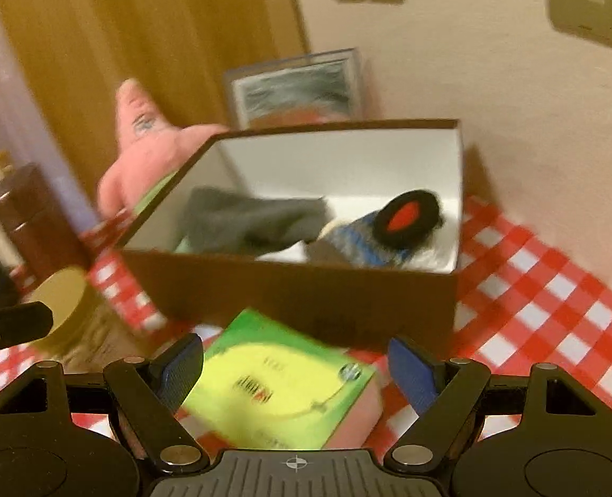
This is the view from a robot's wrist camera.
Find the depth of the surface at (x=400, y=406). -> Approximately 0.321 m.
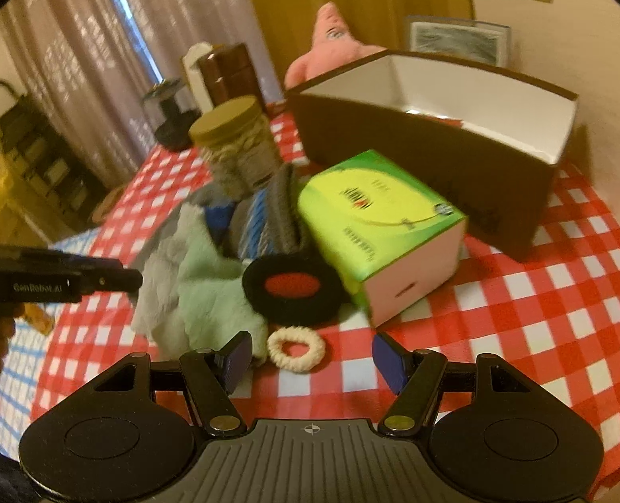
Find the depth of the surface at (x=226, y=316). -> Approximately 0.259 m.
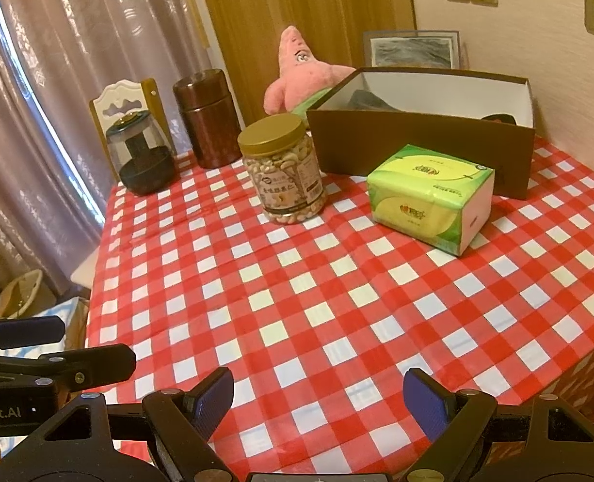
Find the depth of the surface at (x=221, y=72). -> Approximately 0.664 m.
